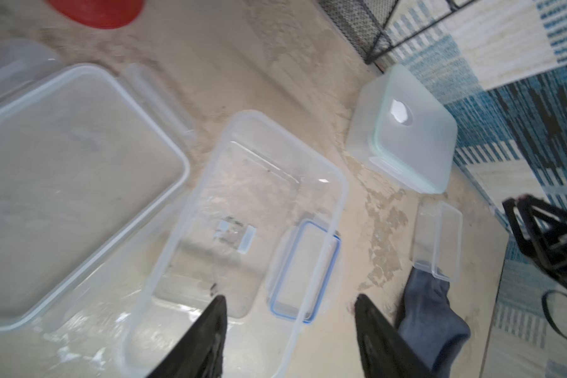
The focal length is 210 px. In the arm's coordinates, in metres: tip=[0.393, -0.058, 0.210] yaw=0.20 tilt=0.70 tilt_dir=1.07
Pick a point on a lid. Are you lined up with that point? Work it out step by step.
Lid: pixel (93, 166)
Going straight down, the gripper lands at: (221, 235)
Gap right in the image ~ -0.117 m
Gap up in the image ~ 0.071 m
Image right, in the arm's axes = (cos(yaw), sin(yaw)) = (cos(0.20), sin(0.20)) = (0.980, 0.199)
Image up, in the arm's axes = (-sin(yaw), cos(yaw)) = (-0.199, 0.980)
Move = gap right * image right + gap up * image up = -0.117 * (0.980, 0.199) + 0.071 * (-0.199, 0.980) = (-0.129, 0.046) m
New position = tip + move = (0.393, -0.058) + (-0.129, 0.046) = (0.264, -0.012) m
Distance to move = sqrt((-0.129)**2 + 0.046**2) = 0.137 m
Lined up (within 0.02 m)? 0.137 >= 0.02, so no
